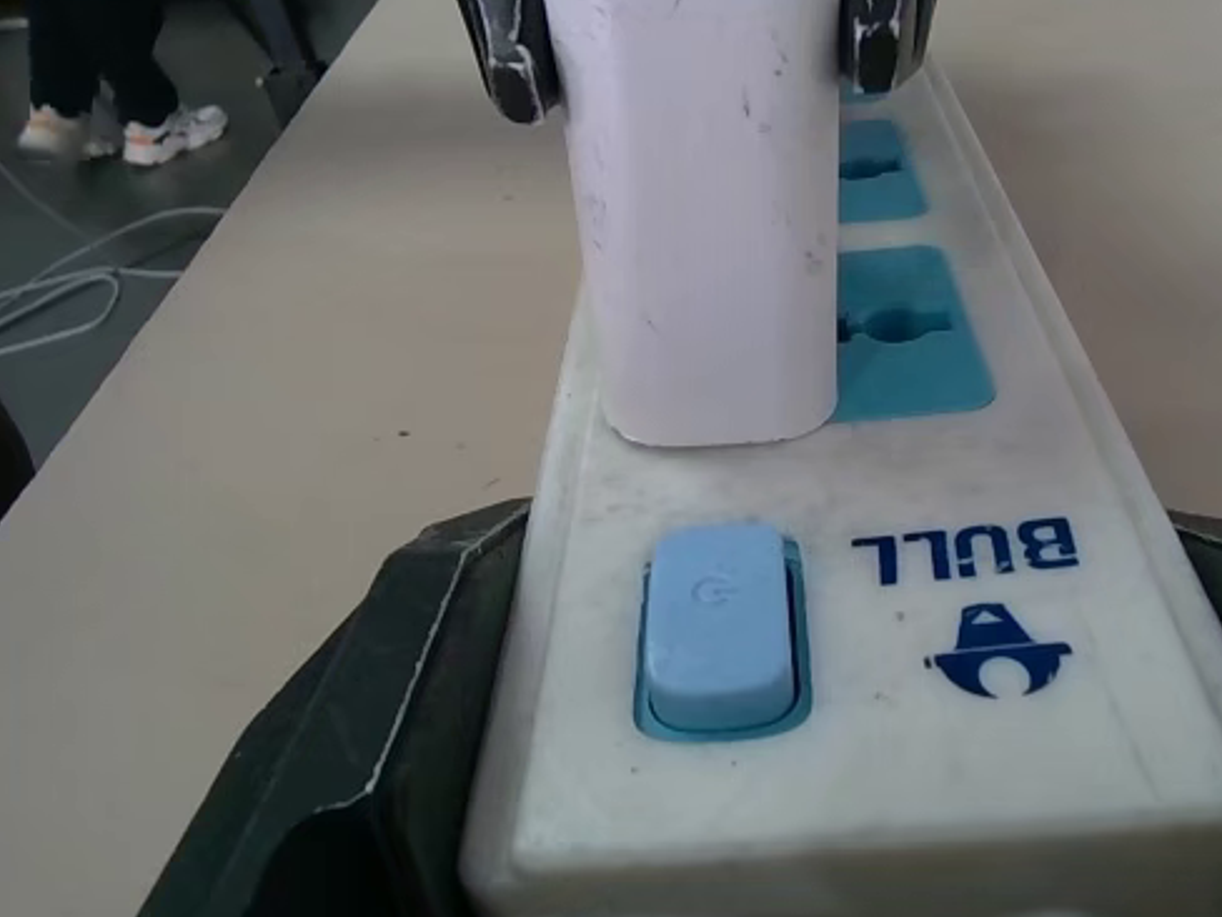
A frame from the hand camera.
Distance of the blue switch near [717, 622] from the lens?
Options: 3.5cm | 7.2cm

7.2cm

